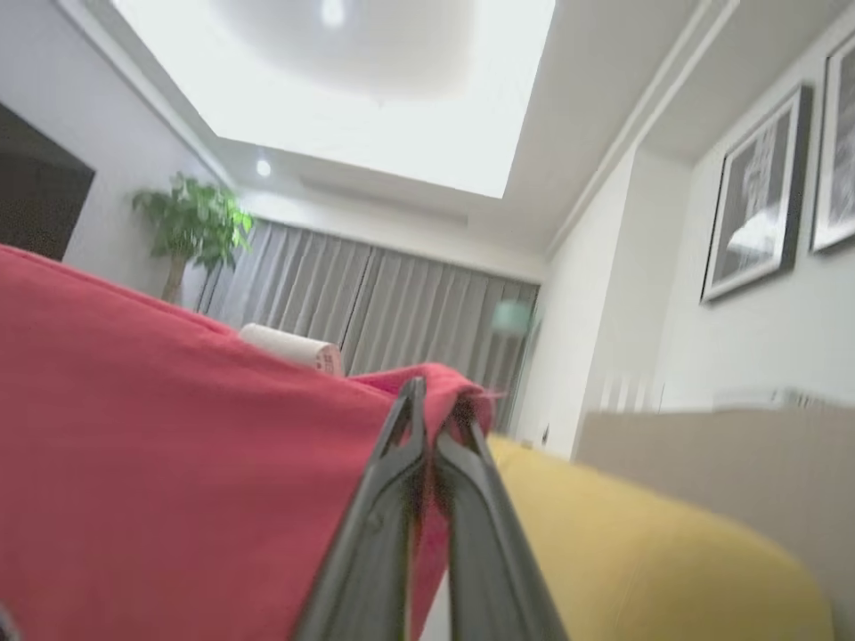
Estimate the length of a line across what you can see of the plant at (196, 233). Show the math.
Actual size: about 71.9 cm
Edges: (172, 178), (213, 272)
Size in pixels = sqrt((213 - 172)^2 + (272 - 178)^2) = 103 px
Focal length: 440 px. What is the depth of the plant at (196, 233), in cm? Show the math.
Distance from the camera = focal length * actual size / size in pixels = 440 * 71.9 / 103 = 307.1 cm
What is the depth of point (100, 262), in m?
2.79
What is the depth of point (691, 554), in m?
0.53
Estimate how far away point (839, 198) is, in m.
1.02
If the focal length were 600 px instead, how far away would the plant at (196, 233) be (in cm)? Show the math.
Distance from the camera = focal length * actual size / size in pixels = 600 * 71.9 / 103 = 418.8 cm
